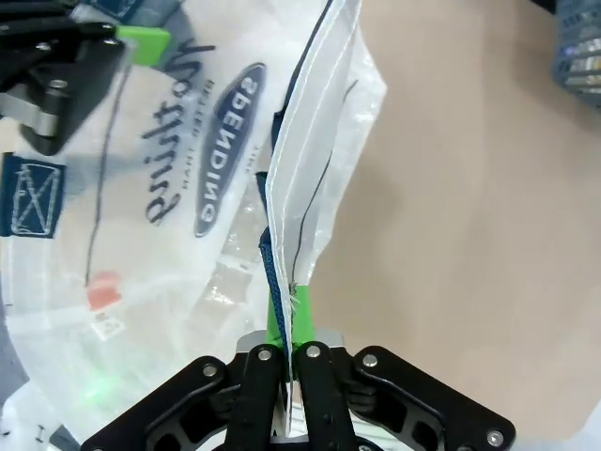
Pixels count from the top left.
**how much behind the spot at (x=265, y=404) is the spot at (x=467, y=129)
(A) 0.264 meters (B) 0.128 meters**
A

**the spot at (x=273, y=363) vs the spot at (x=516, y=317), which is further away
(A) the spot at (x=516, y=317) (B) the spot at (x=273, y=363)**
A

**Give me the direct distance from the spot at (x=487, y=202) to the spot at (x=273, y=363).
(A) 0.351 meters (B) 0.763 meters (C) 0.074 meters (D) 0.161 meters**
A

**From the camera, how far is the spot at (x=487, y=202)?
(A) 0.078 meters (B) 0.166 meters (C) 0.356 meters**
C

**what's the real distance the spot at (x=524, y=49) to the spot at (x=451, y=354)
(A) 0.405 meters (B) 0.245 meters**
A

**How far is the spot at (x=524, y=49) from me, looking through this camera?
(A) 0.925 meters (B) 0.648 meters (C) 0.455 meters (D) 0.319 meters**
D

**Length of the straight line joining the spot at (x=467, y=129) and the spot at (x=516, y=317)?
(A) 0.248 meters (B) 0.453 meters**
A

**Along the viewing direction, how far away is the spot at (x=451, y=354)?
(A) 0.801 meters (B) 1.659 meters (C) 3.438 meters (D) 0.386 meters**
D

